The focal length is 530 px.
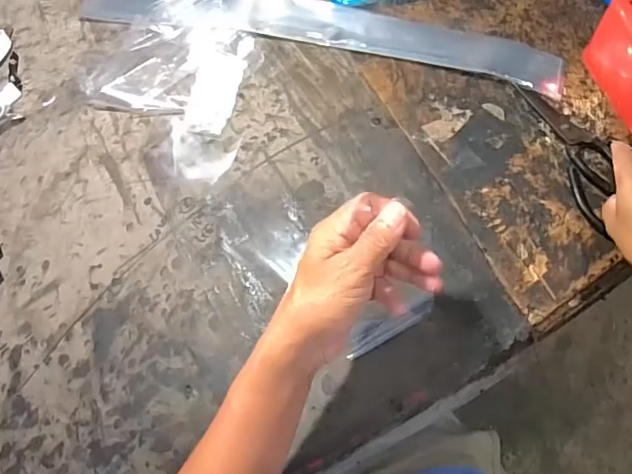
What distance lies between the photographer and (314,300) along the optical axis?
338 millimetres

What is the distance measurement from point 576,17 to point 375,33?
0.252 m

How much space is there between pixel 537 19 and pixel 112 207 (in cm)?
53.1

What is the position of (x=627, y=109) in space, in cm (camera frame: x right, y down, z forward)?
(32.6, -14.4, 47.5)

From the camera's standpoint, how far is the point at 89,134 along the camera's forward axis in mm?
577

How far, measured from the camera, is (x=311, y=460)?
418mm

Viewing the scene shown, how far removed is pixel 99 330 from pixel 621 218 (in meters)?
0.499

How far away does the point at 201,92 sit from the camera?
56.5cm

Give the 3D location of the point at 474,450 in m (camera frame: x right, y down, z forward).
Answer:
(0.166, 0.224, 0.502)

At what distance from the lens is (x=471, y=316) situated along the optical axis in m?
0.442

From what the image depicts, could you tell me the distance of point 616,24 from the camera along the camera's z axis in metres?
0.445

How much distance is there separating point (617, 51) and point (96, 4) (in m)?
0.660

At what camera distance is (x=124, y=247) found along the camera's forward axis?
52.1cm

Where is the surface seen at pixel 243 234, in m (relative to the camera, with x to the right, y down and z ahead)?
(-0.070, -0.003, 0.509)

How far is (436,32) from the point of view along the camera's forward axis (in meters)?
0.560

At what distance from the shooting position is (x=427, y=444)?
0.506m
